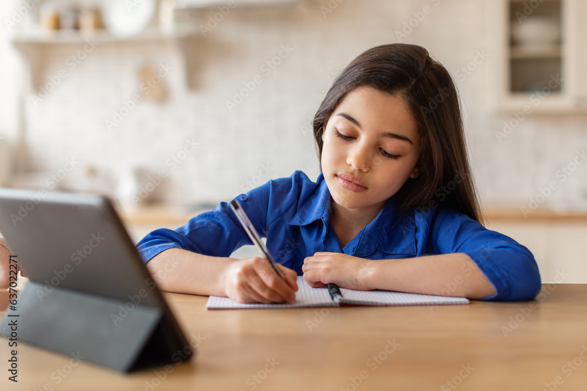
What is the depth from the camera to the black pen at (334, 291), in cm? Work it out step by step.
Edges: (331, 283), (338, 303)
True span across the line of sight ≈ 3.7 cm
Span in the image = sqrt((338 - 331)^2 + (303 - 283)^2) = 21 px
Focal length ≈ 530 px
Depth = focal length * true span / span in the image = 530 * 3.7 / 21 = 93.4 cm
